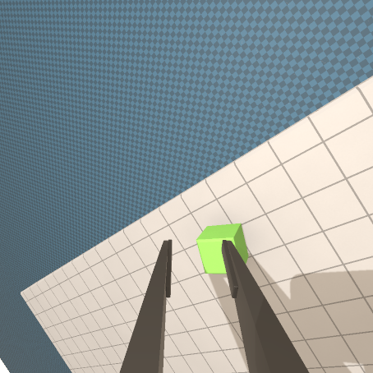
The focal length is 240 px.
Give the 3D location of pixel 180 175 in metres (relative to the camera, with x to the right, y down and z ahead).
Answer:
(-0.030, -0.055, 1.204)

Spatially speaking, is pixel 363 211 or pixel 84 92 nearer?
pixel 363 211

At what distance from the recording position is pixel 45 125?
4.900 ft

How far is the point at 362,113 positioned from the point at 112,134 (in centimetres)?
130.5

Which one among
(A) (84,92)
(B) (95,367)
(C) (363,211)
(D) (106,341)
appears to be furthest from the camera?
(A) (84,92)

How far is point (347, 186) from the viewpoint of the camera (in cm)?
13.2

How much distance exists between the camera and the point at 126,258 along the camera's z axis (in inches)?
8.43

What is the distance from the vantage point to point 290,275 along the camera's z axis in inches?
6.17

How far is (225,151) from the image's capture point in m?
1.084

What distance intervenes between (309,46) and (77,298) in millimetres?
1026

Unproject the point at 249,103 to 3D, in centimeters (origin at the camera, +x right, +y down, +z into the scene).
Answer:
(25.1, -33.6, 99.6)

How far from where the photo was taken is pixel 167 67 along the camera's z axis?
1090 millimetres

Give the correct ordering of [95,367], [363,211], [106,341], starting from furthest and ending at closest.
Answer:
[95,367]
[106,341]
[363,211]

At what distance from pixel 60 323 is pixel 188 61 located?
1.048 m

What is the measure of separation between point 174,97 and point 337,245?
107.7 cm

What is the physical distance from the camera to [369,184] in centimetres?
12.8

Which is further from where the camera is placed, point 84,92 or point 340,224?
point 84,92

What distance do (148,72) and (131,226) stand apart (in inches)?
43.08

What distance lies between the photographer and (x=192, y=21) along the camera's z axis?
3.284 ft

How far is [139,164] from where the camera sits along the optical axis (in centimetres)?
128.7

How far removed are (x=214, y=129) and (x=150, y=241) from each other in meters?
0.943

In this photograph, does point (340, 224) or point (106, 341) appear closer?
point (340, 224)

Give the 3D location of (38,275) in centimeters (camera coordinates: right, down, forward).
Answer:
(-132.5, 78.6, 202.8)
